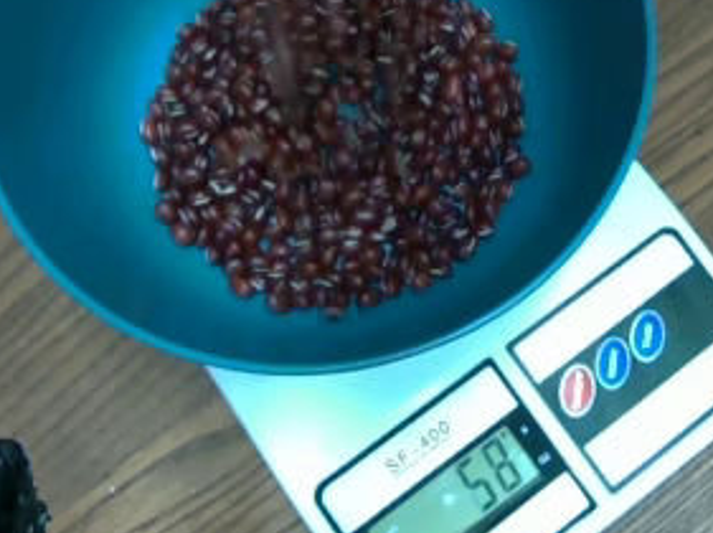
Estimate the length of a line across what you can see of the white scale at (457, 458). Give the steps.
Actual span ≈ 15.2 cm
Edges: (307, 527), (710, 258)
Apparent span = √((710 − 307)² + (527 − 258)²) = 485 px
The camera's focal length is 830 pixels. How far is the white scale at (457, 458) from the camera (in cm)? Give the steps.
Depth = focal length × actual span / apparent span = 830 × 15.2 / 485 = 26.0 cm
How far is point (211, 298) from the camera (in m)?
0.231
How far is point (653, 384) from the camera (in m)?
0.260
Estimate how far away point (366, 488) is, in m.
0.248
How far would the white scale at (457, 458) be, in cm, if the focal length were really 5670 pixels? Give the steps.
Depth = focal length × actual span / apparent span = 5670 × 15.2 / 485 = 177.7 cm
